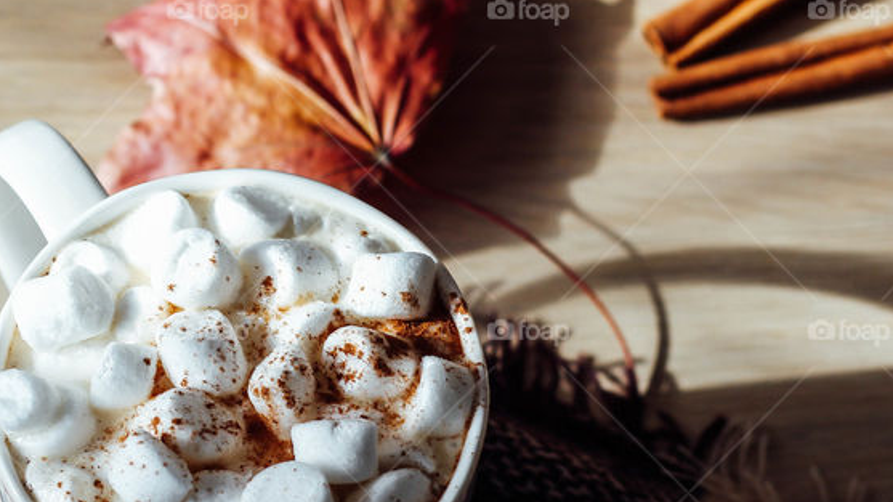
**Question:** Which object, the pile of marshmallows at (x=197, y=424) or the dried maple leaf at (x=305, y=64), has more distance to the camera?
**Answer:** The dried maple leaf lies farther out.

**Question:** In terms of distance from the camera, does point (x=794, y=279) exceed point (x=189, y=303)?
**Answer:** yes

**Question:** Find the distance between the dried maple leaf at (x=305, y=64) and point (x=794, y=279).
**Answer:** About 12.6 cm.

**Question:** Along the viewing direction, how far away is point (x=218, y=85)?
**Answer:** Close to 45.2 cm.

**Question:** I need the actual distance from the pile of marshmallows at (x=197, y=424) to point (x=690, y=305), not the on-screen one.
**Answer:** 17.4 cm

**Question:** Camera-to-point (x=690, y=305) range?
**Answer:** I'd estimate 44.0 cm.

